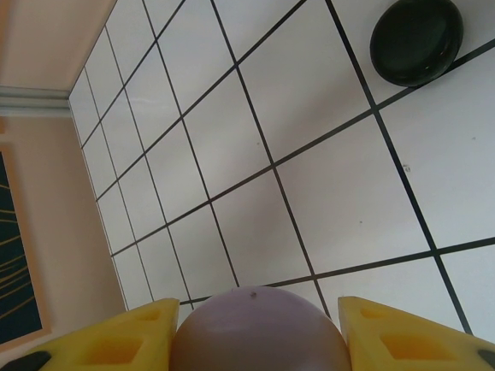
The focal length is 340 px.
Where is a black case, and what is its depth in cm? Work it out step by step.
Pixel: (415, 38)
Opposite edges: (378, 20), (455, 58)
Size in the image = sqrt((455 - 378)^2 + (58 - 20)^2) = 86 px
True size: about 4.8 cm
Distance = focal length * true size / size in the image = 340 * 4.8 / 86 = 19.0 cm
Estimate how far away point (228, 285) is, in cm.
36.2
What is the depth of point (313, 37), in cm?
25.0
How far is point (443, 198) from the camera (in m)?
0.204
